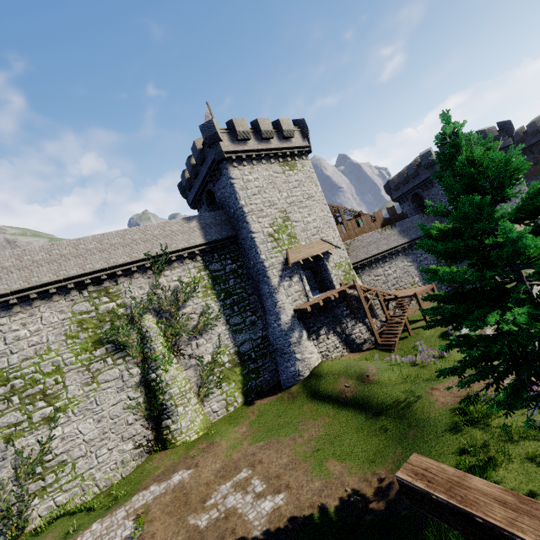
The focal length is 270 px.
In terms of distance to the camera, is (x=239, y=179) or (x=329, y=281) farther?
(x=329, y=281)

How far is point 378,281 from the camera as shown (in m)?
31.2

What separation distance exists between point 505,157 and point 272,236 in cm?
1787

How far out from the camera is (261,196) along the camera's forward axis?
78.8 feet

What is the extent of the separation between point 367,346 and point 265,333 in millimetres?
9486

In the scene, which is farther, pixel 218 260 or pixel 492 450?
pixel 218 260

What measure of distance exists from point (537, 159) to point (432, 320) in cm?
4199

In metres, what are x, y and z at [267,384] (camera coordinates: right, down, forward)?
(-0.26, 10.00, 23.61)

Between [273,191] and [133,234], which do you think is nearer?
[133,234]

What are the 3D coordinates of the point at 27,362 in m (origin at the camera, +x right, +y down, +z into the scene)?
(-14.95, 5.69, 16.64)

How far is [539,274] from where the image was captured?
7.66 m

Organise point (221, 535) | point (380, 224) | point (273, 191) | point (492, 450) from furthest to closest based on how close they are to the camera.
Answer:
point (380, 224), point (273, 191), point (221, 535), point (492, 450)

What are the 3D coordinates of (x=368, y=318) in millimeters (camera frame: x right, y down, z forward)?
(8857, 4371, 24328)

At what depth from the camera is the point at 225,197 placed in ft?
80.0

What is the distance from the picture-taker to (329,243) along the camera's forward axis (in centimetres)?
2595

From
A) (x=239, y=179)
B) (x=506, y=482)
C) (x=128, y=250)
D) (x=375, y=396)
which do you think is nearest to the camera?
(x=506, y=482)

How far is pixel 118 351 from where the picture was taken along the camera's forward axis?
747 inches

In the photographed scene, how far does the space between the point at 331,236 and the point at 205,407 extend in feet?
61.9

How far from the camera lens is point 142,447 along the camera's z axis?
18438mm

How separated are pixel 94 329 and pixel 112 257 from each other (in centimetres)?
514

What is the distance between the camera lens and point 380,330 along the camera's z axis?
81.3ft

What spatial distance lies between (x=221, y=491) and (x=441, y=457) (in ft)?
33.6

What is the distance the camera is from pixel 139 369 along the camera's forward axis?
1934 cm
